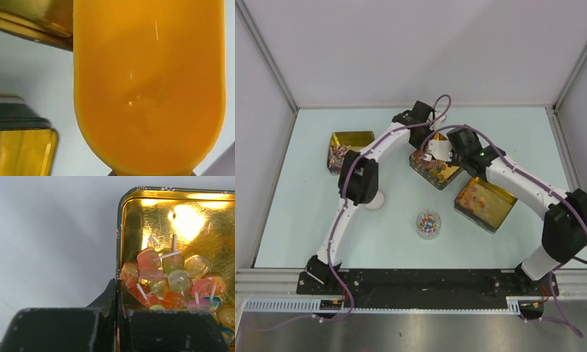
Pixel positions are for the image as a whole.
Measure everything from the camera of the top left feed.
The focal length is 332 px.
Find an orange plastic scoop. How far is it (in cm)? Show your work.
Pixel: (150, 55)
Endpoints: (81, 132), (220, 132)
Span in pixels = 220 - 81 = 139 px
Actual span ≈ 4.8 cm
Distance from the camera = focal length · actual span / span in pixels = 332 · 4.8 / 139 = 11.5 cm
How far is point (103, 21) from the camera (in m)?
0.111
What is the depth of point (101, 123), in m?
0.114
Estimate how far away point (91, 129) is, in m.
0.114
